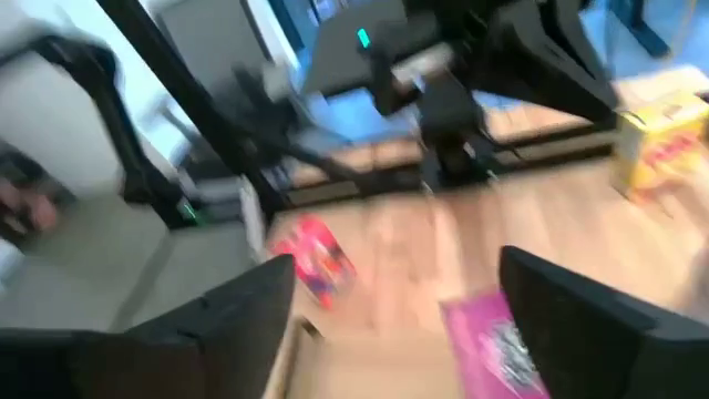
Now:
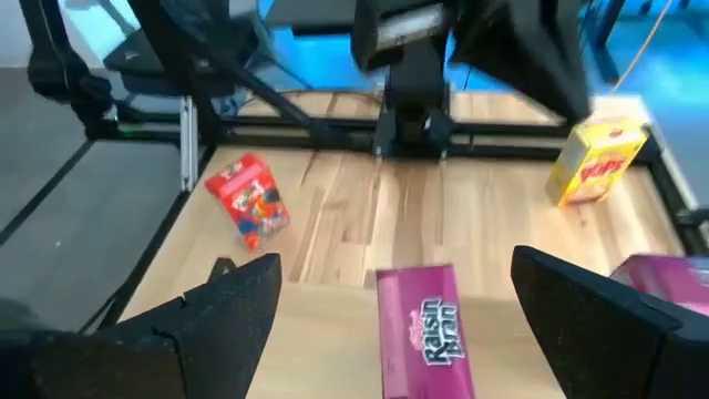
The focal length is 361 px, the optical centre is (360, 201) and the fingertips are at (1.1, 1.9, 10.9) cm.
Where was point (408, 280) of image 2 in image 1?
[473, 309]
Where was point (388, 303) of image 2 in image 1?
[458, 335]
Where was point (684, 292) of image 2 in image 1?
out of view
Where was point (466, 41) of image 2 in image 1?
[481, 69]
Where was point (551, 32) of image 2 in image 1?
[558, 41]
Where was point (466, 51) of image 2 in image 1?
[481, 82]
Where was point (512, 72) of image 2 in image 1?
[527, 88]
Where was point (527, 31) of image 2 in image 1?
[536, 45]
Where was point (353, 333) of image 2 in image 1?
[437, 374]
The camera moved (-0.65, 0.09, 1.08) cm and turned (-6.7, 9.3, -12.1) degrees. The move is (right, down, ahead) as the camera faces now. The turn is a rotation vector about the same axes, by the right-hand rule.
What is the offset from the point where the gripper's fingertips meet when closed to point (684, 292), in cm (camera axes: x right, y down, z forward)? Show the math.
Same point in image 1: out of view, so can't triangulate
Depth ≈ 16.0 cm
Right of the camera ≈ 14.5 cm
Down from the camera ≈ 4.1 cm
Offset = (right, down, depth) - fingertips = (14.5, 4.1, 16.0) - (1.1, 1.9, 10.9) = (13.4, 2.2, 5.1) cm
Between the fingers? no
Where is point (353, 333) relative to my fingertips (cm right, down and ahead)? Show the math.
Same point in image 1: (437, 374)
Lens distortion: small
With the camera's turn undone = (437, 374) rotated by (6.7, -9.3, 12.1) degrees = (344, 328)
Disparity in x = 344 - 353 = -9 px, too small to triangulate
Depth ≈ 29.1 cm
Right of the camera = (x - centre x) · depth / focal length = (353 - 360) · 29.1 / 361 = -0.6 cm
Down from the camera = (y - centre y) · depth / focal length = (333 - 201) · 29.1 / 361 = 10.6 cm
Offset = (right, down, depth) - fingertips = (-0.6, 10.6, 29.1) - (1.1, 1.9, 10.9) = (-1.7, 8.7, 18.2) cm
Between the fingers? no
